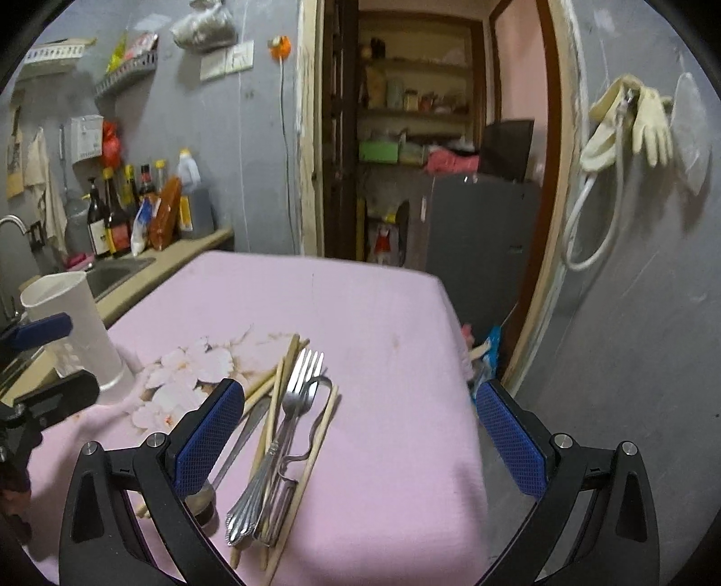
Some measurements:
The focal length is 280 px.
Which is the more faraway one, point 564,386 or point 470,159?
Comparing how far point 564,386 and point 470,159 are from the camera, the farther is point 470,159.

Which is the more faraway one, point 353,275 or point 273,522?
Comparing how far point 353,275 and point 273,522 are from the camera, the farther is point 353,275.

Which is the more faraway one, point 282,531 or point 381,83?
Comparing how far point 282,531 and point 381,83 are from the camera, the farther is point 381,83.

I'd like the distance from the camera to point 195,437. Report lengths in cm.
The photo places point 195,437 at a depth of 6.5 centimetres.

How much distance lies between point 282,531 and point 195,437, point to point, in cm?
The distance separating point 282,531 and point 195,437 is roughly 12.2 centimetres.

